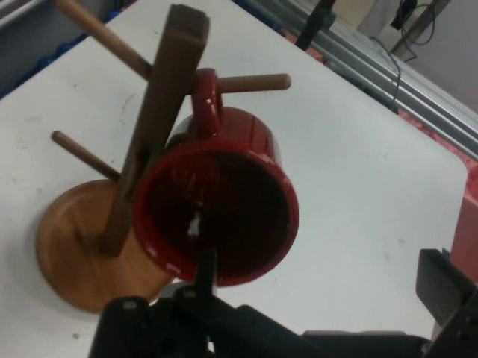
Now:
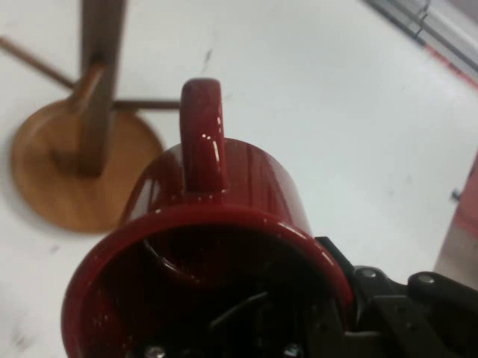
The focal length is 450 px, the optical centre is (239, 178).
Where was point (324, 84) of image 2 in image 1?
[315, 157]
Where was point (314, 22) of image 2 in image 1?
[301, 101]
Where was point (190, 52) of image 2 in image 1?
hidden
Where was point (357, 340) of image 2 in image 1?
on the gripper
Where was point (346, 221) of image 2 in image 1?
[350, 286]
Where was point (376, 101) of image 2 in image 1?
[364, 169]
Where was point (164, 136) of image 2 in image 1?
hidden
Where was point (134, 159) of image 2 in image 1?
hidden
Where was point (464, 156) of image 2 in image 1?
[449, 216]
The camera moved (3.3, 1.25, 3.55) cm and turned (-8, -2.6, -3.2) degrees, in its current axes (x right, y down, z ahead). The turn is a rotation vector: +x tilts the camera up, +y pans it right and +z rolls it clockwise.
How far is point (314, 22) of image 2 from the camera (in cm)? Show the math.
In image 1: (301, 101)
Lens distortion: small
Without the rotation = (301, 101) rotated by (8, 2.6, 3.2) degrees = (331, 38)
Disparity in x = 331 - 314 = 17 px
Pixels from centre = 331 - 239 = 92 px
Depth = (focal length * move right - pixels from centre * move ahead) / disparity = (450 * 3.3 - 92 * 3.55) / 17 = (1485 - 326.6) / 17 = 1158.4 / 17 = 68.1 cm
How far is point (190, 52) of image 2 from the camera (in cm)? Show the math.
In image 1: hidden, so can't triangulate
Estimated depth ~ 56.4 cm
